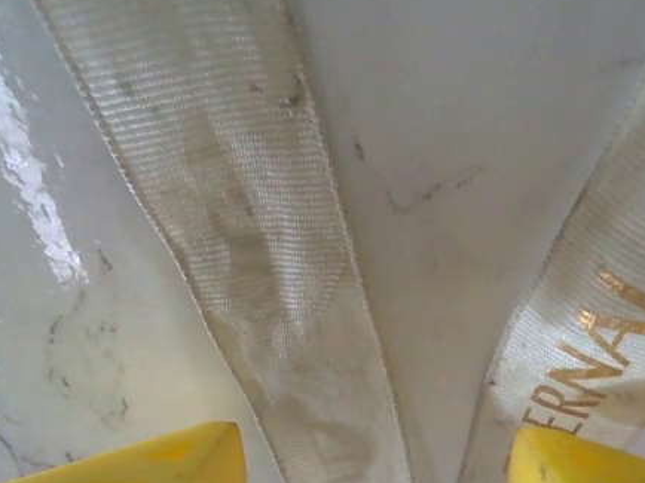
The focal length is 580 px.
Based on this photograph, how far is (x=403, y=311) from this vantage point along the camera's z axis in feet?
0.277

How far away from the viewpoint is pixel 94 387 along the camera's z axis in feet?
0.314

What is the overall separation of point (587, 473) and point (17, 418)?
0.091m

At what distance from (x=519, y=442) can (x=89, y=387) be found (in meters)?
0.069

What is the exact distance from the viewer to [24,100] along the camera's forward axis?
68mm

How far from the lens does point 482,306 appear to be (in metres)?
0.084

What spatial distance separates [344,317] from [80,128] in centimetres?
4.2

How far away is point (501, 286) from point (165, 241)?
4.7cm

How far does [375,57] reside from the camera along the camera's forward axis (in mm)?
64

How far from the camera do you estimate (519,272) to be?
0.262ft

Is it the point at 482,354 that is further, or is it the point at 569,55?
the point at 482,354

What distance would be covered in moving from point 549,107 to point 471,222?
0.68 inches

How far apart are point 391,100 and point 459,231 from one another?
0.020 metres

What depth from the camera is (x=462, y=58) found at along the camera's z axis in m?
0.063

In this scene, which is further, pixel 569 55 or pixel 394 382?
pixel 394 382

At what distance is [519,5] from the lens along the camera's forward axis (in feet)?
0.196

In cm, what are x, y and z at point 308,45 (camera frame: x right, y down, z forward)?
(-0.1, -2.1, 6.3)

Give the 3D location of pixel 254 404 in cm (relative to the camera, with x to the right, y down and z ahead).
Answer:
(-1.1, 2.7, 9.7)

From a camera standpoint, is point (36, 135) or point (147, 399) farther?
point (147, 399)

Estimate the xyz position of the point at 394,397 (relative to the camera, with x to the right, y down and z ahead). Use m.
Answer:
(0.012, 0.026, 0.096)

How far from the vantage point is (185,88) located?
0.066 meters
